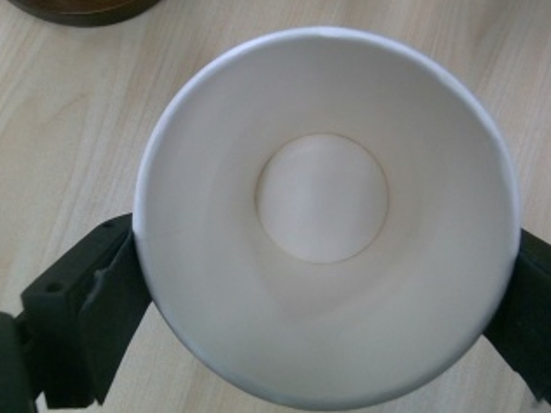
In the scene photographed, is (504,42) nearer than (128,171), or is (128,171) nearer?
(128,171)

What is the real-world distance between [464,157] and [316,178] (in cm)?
4.6

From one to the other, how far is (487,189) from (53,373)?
8.8 cm

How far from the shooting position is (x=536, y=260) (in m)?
0.07

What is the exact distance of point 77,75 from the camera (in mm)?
173

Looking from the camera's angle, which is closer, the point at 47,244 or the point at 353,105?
the point at 353,105

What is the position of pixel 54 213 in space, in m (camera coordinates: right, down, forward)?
(-0.099, 0.003, 0.166)

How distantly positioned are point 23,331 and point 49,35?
164 mm

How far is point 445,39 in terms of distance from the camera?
0.623 ft

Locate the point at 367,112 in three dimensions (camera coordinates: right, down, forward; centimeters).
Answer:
(2.3, -2.3, 9.4)

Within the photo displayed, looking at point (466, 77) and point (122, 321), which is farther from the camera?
point (466, 77)

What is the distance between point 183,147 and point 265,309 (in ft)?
0.14

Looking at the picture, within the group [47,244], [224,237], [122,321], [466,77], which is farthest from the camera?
[466,77]

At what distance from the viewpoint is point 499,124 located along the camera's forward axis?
187 millimetres

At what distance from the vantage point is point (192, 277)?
0.09 meters

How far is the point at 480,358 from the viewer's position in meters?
0.17

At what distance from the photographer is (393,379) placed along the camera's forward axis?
78 mm

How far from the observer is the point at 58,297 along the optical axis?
0.06 meters

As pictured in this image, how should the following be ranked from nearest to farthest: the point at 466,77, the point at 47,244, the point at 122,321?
the point at 122,321
the point at 47,244
the point at 466,77

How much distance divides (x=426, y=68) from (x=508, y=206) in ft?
0.10

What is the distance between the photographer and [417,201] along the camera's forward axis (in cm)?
9.9

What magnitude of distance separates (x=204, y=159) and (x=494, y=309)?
0.07 m

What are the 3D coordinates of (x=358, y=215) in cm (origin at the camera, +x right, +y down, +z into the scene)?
(2.5, 0.3, 11.8)
